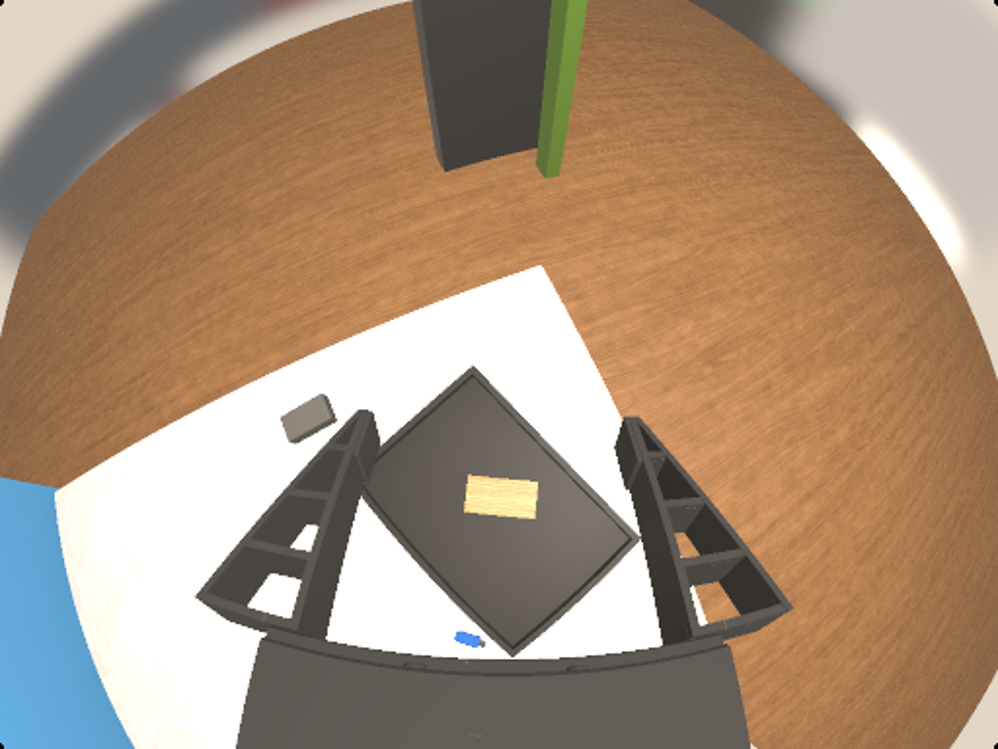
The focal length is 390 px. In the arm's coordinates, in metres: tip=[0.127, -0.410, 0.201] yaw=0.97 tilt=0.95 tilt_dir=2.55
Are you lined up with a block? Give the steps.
Block: pixel (501, 496)
Going straight down, the gripper lands at: (498, 471)
Error right in the picture: about 0.004 m
Error up in the picture: about -0.027 m
Picture right, in the arm's axes = (cos(yaw), sin(yaw)) = (cos(0.97), sin(0.97)) = (0.565, 0.825)
Picture up, in the arm's axes = (-sin(yaw), cos(yaw)) = (-0.825, 0.565)
Move = error right * picture right + error up * picture up = 0.004 * (0.565, 0.825) + (-0.027) * (-0.825, 0.565) = (0.025, -0.012) m
Target = tip + move = (0.127, -0.410) + (0.025, -0.012) = (0.152, -0.422) m
Distance to move = sqrt(0.025^2 + (-0.012)^2) = 0.028 m
Lined up (within 0.02 m)? 0.028 >= 0.02, so no
